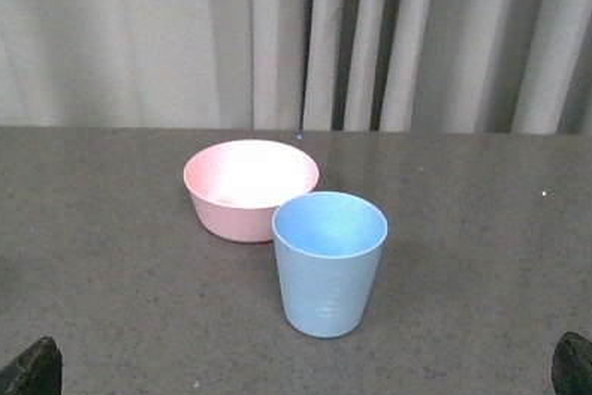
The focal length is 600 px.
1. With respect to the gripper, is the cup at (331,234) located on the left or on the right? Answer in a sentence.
The side of the gripper that the cup at (331,234) is on is the right.
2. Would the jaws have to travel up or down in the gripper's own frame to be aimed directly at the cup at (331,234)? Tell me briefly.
Move the gripper down.
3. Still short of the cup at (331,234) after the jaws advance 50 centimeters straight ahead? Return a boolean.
false
